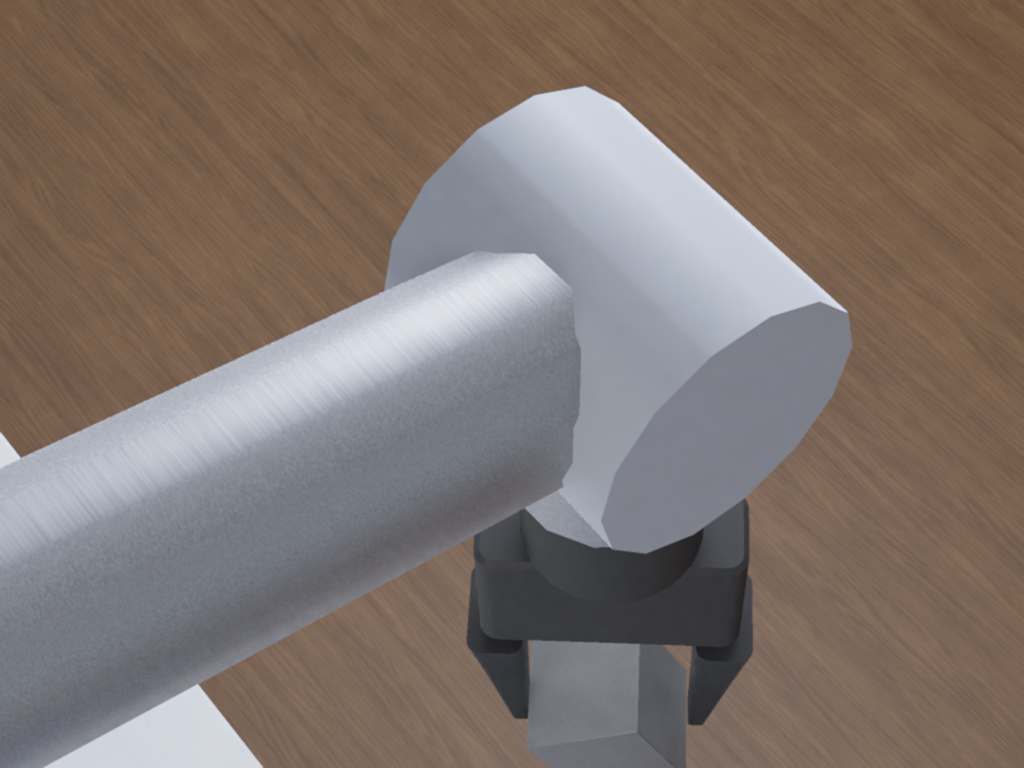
Prompt: How far do you reckon point [724, 673] is from the cube near [606, 705]?
Response: about 5.6 cm

Prompt: Which has the larger depth value, point [724, 673] or point [415, 260]?
Response: point [724, 673]

Prompt: hey which is further back, point [13, 200] or the cube near [606, 705]
Response: point [13, 200]

Prompt: Which one is more distant from the lens: point [302, 163] or point [334, 390]?
Response: point [302, 163]

Prompt: How far is point [302, 163] to point [13, 200]?
Response: about 31.3 cm

Prompt: From where the camera stands, is point [482, 116] or point [108, 694] closer?
Response: point [108, 694]

